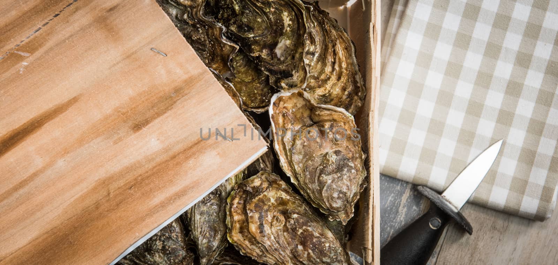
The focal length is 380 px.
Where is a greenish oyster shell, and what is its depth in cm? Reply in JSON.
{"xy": [319, 152], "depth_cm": 25.9}
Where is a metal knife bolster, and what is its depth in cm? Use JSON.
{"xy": [446, 207], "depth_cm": 29.6}
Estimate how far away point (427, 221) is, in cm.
30.2
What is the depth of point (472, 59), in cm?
32.1
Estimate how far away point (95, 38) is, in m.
0.195
